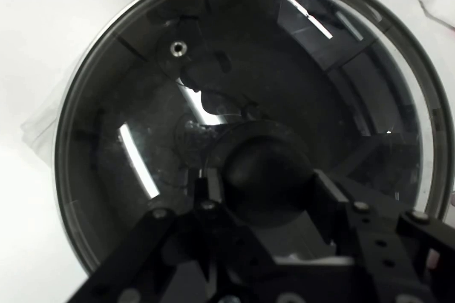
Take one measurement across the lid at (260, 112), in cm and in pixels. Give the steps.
True size ≈ 24.7 cm
Endpoints: (55, 145), (440, 85)
Size in pixels = √((440 - 55)² + (145 - 85)²) = 390 px
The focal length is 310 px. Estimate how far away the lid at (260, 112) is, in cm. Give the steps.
Distance = focal length · true size / size in pixels = 310 · 24.7 / 390 = 19.6 cm
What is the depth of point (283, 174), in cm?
15.2
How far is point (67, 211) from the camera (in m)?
0.20
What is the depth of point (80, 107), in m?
0.20
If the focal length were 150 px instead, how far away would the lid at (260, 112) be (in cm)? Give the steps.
Distance = focal length · true size / size in pixels = 150 · 24.7 / 390 = 9.5 cm
